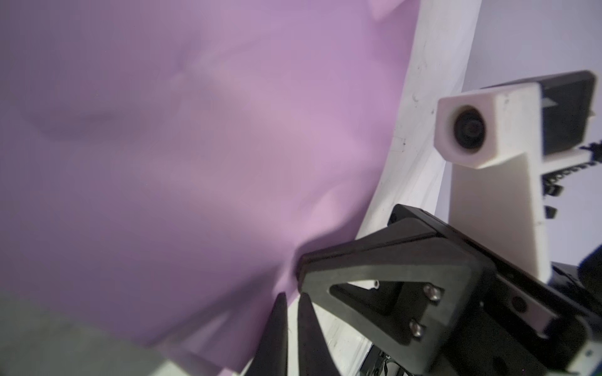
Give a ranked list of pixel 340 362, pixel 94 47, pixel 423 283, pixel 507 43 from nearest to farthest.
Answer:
pixel 94 47 < pixel 423 283 < pixel 340 362 < pixel 507 43

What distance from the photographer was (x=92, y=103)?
4.2 centimetres

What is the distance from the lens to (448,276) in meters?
0.095

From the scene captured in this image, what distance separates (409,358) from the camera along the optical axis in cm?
10.9

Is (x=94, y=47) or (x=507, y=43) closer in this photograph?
(x=94, y=47)

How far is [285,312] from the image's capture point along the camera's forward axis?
0.263ft

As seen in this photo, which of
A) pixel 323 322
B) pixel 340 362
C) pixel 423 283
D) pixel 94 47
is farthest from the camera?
pixel 340 362

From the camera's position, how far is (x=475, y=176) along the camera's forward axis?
11.1 centimetres

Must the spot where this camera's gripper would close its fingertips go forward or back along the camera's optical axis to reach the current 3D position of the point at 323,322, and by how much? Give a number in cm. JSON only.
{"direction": "forward", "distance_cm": 7.7}

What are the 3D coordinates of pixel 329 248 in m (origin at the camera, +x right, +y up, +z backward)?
(0.018, -0.032, -0.114)

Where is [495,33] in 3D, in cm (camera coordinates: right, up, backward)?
(37.2, 26.3, -39.4)

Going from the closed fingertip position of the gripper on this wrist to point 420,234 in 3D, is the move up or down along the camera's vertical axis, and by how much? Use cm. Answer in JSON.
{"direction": "up", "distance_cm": 2.6}

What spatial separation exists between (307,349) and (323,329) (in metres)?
0.129

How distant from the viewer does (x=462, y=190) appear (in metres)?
0.120

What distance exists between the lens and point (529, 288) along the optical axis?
0.093 metres

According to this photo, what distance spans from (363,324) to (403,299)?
26 millimetres

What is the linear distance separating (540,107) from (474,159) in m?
0.026

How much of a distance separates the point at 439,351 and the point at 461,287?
1.46 inches

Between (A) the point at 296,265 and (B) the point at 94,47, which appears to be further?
(A) the point at 296,265

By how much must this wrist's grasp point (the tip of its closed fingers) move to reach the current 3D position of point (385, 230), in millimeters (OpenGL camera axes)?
(52, 27, -28)

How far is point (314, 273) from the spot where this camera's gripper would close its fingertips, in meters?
0.018

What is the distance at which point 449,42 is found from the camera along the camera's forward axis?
25.7 centimetres

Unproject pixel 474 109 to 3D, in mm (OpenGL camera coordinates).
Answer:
(80, 32, -95)

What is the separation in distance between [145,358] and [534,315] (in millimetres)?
148

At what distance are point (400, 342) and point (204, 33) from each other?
0.144 metres

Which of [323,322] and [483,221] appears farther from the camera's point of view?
[323,322]

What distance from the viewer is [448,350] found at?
107 millimetres
